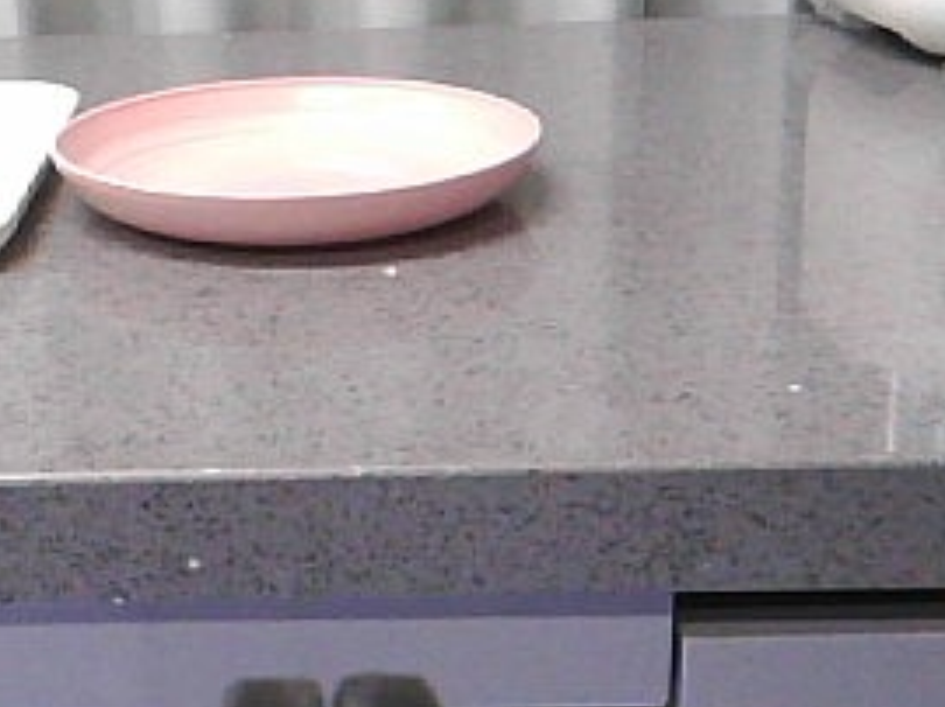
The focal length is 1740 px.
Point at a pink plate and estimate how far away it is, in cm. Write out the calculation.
Pixel: (257, 162)
Opposite edges: (54, 161), (526, 161)
Span in the image = 526 - 54 = 472 px
Physical span ~ 18.6 cm
Distance = focal length * physical span / span in the image = 1740 * 18.6 / 472 = 68.6 cm
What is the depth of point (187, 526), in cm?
46.7
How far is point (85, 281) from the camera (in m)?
0.609
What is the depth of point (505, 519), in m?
0.467
